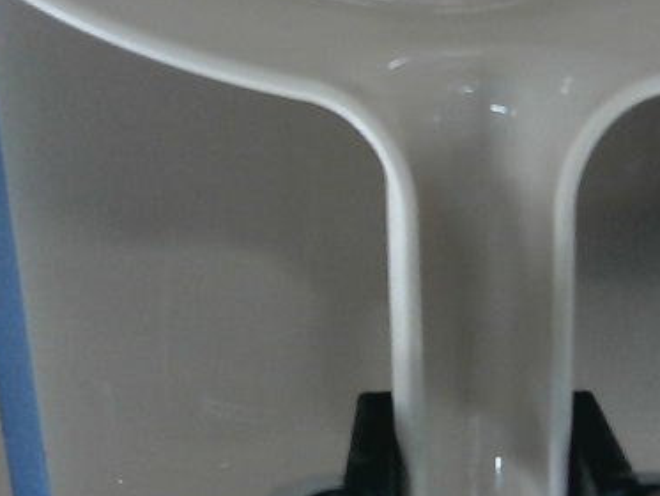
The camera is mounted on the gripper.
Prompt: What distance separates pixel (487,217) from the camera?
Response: approx. 0.150 m

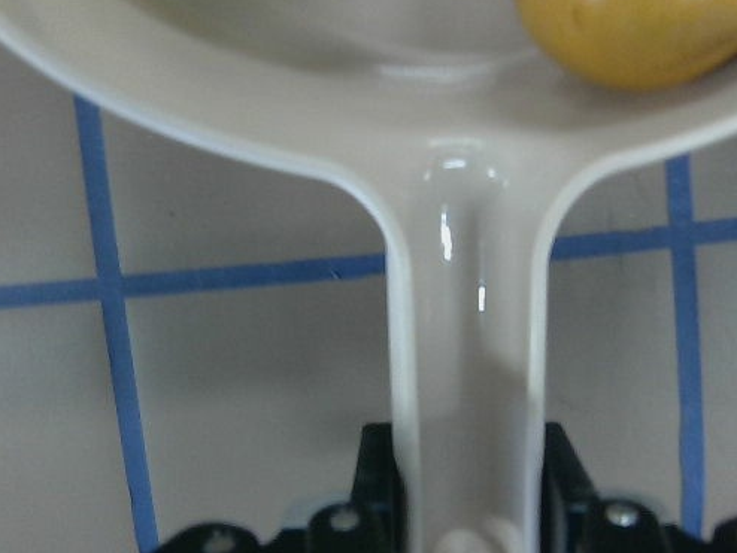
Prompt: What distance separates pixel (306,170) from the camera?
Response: approx. 0.164 m

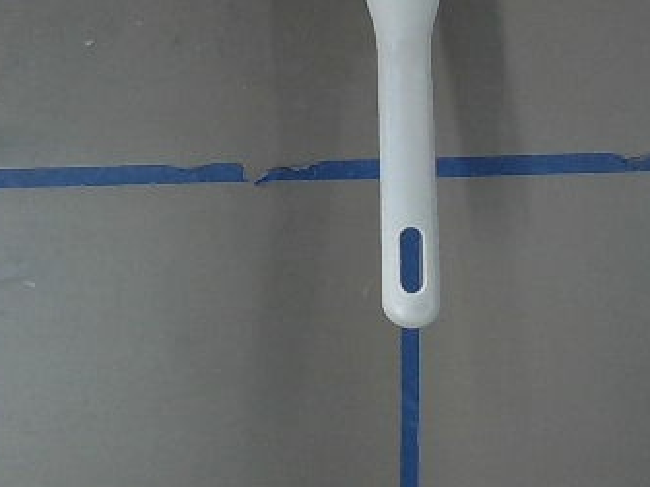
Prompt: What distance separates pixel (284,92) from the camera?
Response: approx. 0.438 m

